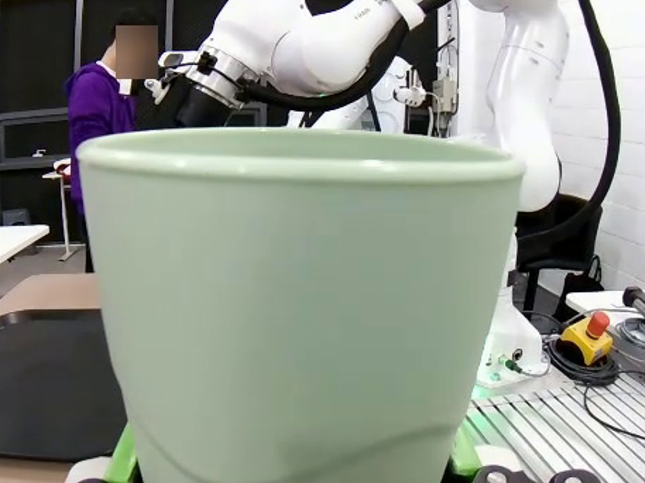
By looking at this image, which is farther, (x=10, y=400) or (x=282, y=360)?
(x=10, y=400)

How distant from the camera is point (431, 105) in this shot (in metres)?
4.944

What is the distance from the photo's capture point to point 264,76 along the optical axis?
2.041ft

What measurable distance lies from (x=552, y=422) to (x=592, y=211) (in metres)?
0.337

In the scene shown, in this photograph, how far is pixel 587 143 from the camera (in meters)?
3.221

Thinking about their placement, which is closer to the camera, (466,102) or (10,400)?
(10,400)

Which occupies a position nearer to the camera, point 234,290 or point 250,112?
point 234,290

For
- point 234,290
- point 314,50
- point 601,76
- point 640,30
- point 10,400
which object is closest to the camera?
point 234,290

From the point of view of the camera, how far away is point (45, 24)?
4086 mm

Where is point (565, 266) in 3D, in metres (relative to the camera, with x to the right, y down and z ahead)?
(1.364, 0.124, 2.646)

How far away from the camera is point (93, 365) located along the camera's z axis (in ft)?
1.731

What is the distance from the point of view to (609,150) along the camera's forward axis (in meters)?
0.701

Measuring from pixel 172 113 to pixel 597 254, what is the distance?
327.7cm

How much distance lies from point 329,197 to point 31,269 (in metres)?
4.382

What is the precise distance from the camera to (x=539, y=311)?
3.359 metres

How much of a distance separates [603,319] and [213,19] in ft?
14.607

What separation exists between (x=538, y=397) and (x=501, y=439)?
151 millimetres

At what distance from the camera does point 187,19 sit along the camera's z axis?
170.86 inches

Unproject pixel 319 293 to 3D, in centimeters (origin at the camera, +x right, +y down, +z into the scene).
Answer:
(0.0, 0.7, 6.5)

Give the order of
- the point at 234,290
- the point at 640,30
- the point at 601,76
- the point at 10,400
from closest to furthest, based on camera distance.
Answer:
the point at 234,290
the point at 10,400
the point at 601,76
the point at 640,30

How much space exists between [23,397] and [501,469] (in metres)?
0.502

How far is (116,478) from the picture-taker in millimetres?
96

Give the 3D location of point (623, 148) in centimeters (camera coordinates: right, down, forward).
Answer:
(193.7, -61.2, 286.2)
